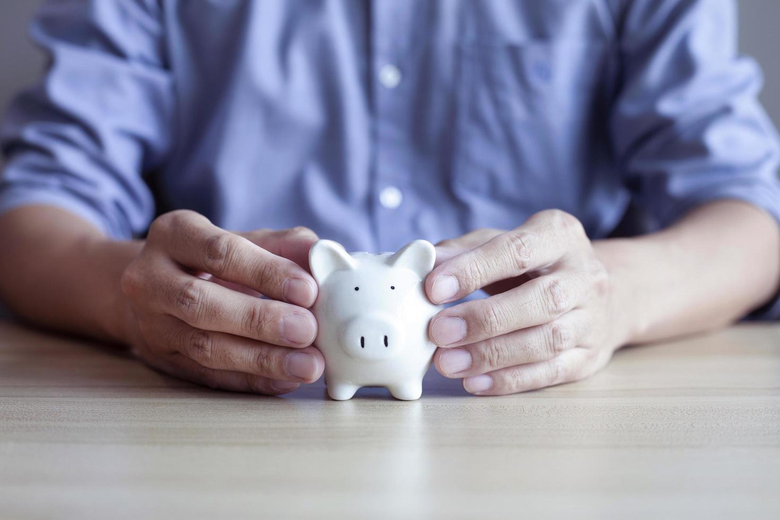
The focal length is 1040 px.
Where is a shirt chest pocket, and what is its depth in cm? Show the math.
Location: (526, 119)
Edges: (501, 202), (551, 40)
Size in the image = √((551 - 501)² + (202 - 40)²) = 170 px
Actual size ≈ 12.9 cm
Depth = focal length × actual size / size in the image = 1040 × 12.9 / 170 = 78.9 cm
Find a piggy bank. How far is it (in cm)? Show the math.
Location: (373, 318)
Edges: (366, 252), (393, 396)
Size in the image = √((393 - 366)² + (396 - 252)²) = 147 px
Actual size ≈ 7.1 cm
Depth = focal length × actual size / size in the image = 1040 × 7.1 / 147 = 50.2 cm
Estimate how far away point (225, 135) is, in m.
0.778
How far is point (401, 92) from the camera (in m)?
0.777
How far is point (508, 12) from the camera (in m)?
0.780
